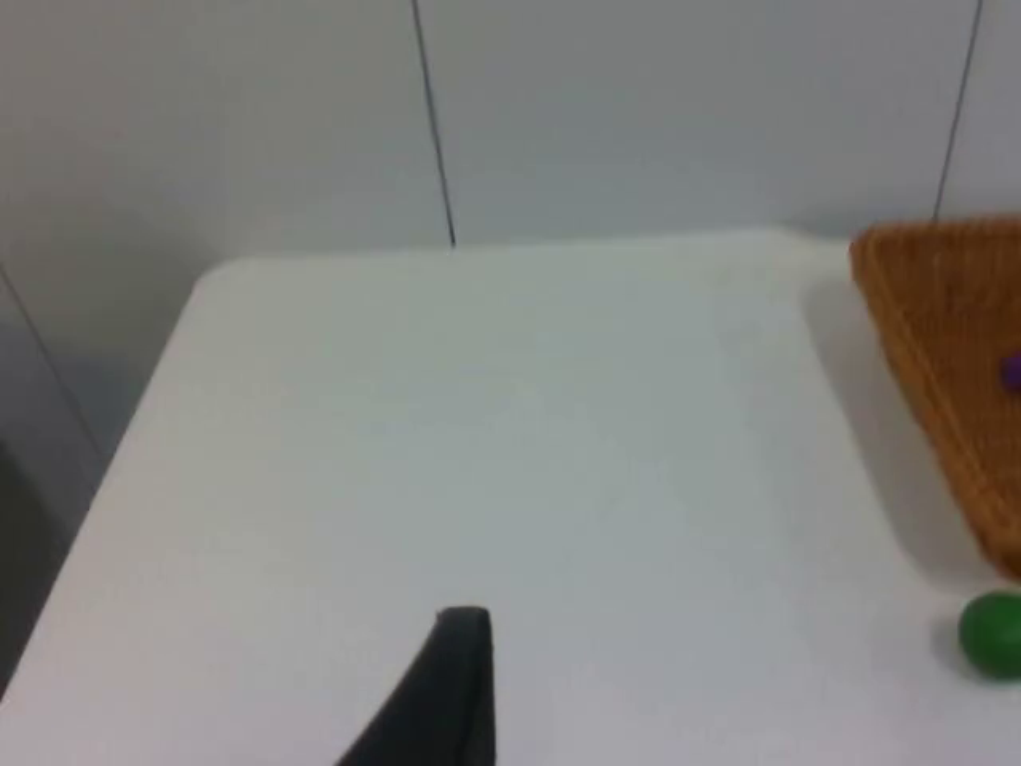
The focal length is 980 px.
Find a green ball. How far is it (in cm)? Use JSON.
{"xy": [991, 621], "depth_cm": 46.5}
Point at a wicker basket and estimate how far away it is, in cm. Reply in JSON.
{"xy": [942, 283], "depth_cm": 68.9}
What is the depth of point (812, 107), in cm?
74.4
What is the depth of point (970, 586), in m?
0.512
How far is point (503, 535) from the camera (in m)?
0.559
